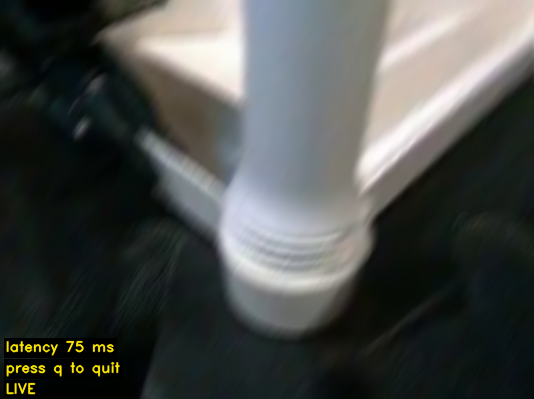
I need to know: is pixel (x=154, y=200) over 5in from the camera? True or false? True.
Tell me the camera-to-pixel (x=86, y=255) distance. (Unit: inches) ~9.0in.
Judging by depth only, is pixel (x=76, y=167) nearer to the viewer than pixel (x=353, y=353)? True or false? False.
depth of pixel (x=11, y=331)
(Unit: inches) ~7.7in.
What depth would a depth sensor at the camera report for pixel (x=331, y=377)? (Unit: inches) ~7.1in.
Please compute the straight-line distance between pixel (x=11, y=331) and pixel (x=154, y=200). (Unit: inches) ~4.0in.
